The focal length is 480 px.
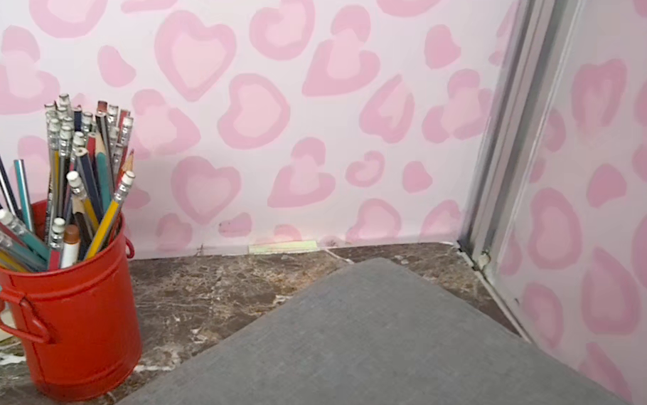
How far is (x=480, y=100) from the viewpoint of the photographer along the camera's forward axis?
1.710ft

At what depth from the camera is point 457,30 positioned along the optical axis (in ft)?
1.582

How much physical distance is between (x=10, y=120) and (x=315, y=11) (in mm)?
307

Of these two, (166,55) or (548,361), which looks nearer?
(548,361)

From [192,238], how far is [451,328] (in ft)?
0.895

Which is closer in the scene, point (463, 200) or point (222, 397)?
point (222, 397)

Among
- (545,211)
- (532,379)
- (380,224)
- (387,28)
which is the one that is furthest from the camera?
(380,224)

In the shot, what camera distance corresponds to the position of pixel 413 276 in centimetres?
44.1

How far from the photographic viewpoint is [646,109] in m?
0.409

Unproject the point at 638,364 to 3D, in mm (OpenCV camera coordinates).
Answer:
(225, 114, 425)

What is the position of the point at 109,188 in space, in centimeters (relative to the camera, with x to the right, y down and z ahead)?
(-14.0, -0.9, 28.9)

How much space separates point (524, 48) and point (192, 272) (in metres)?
0.359

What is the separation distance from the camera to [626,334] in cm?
43.4

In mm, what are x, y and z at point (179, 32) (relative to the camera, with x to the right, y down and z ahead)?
(-132, -144, 419)

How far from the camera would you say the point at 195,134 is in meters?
0.465

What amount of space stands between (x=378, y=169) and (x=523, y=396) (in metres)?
0.247

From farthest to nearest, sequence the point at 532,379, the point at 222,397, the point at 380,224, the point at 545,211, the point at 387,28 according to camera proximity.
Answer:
the point at 380,224
the point at 545,211
the point at 387,28
the point at 532,379
the point at 222,397

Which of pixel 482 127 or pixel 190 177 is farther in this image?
pixel 482 127

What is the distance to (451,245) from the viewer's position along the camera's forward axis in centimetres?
54.7

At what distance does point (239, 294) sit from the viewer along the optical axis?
44.9 centimetres

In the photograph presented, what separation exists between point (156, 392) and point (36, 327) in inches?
3.63

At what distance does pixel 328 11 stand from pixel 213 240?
24.6 centimetres

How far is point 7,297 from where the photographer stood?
10.71 inches
